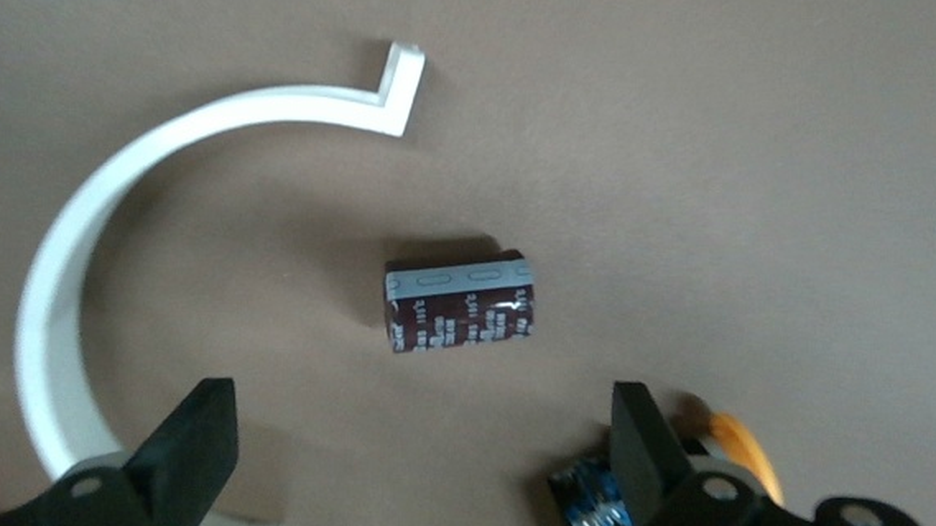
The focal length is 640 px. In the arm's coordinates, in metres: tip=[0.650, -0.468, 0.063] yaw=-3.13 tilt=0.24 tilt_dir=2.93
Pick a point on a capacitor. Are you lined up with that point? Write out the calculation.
Capacitor: pixel (459, 304)
Where the gripper would land: (402, 357)
Offset right in the image ≈ 0.018 m
Offset up in the image ≈ 0.017 m
Image right, in the arm's axes = (cos(yaw), sin(yaw)) = (cos(-3.13), sin(-3.13)) = (-1.000, -0.012)
Image up, in the arm's axes = (-sin(yaw), cos(yaw)) = (0.012, -1.000)
Move = offset right × image right + offset up × image up = 0.018 × (-1.000, -0.012) + 0.017 × (0.012, -1.000) = (-0.018, -0.017) m
Target = tip + move = (0.650, -0.468) + (-0.018, -0.017) = (0.632, -0.485) m
Length of the move = √((-0.018)² + (-0.017)²) = 0.025 m
Lined up (within 0.02 m)? 0.025 ≥ 0.02, so no
